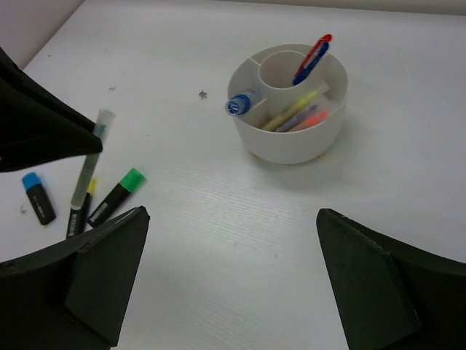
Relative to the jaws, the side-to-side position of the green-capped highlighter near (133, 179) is 0.148 meters left.
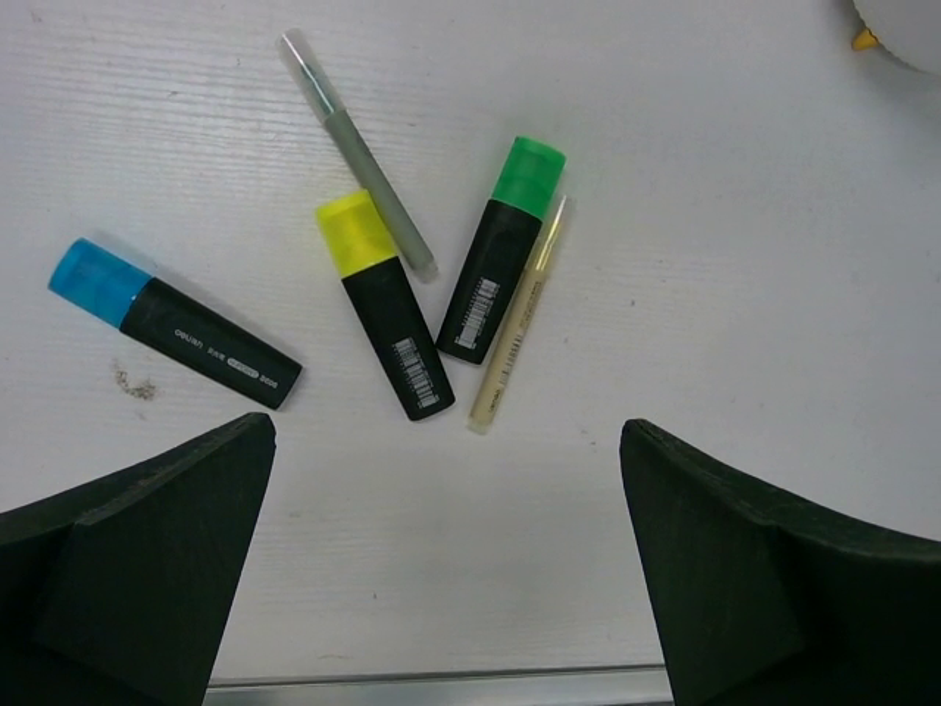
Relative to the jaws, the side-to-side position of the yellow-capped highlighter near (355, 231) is 0.043 meters left.
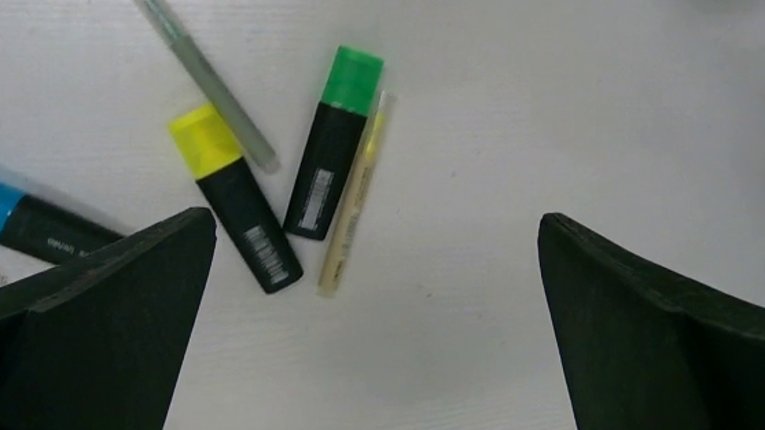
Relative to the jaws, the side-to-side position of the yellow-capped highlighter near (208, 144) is 0.088 meters left.
